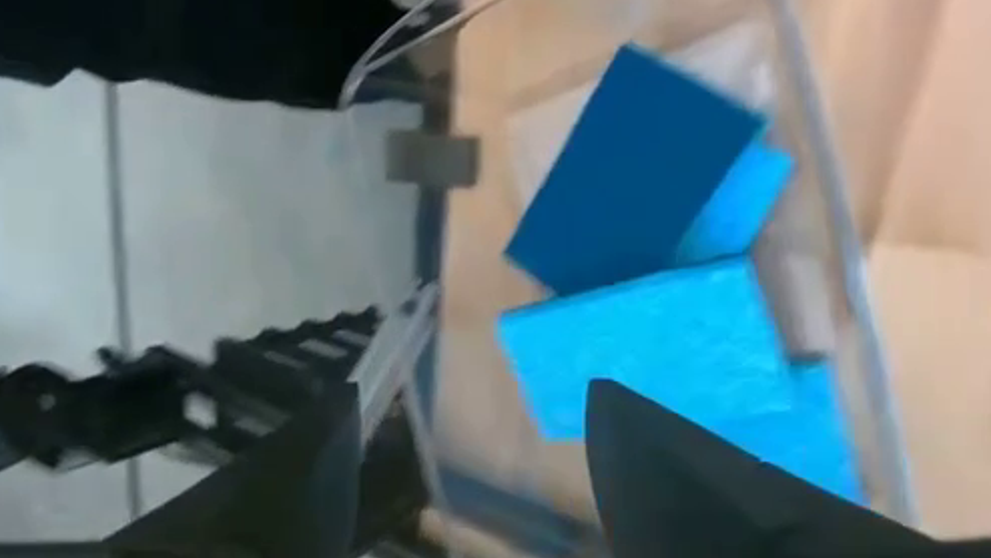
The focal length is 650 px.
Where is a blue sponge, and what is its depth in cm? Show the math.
Location: (669, 332)
Opposite edges: (519, 387), (776, 330)
Span in the image = √((776 − 519)² + (387 − 330)²) = 263 px
Physical span ≈ 10.7 cm
Depth = focal length × physical span ÷ span in the image = 650 × 10.7 ÷ 263 = 26.4 cm
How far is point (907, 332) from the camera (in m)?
0.242
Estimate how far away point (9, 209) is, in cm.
252.8
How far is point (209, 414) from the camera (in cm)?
51.0
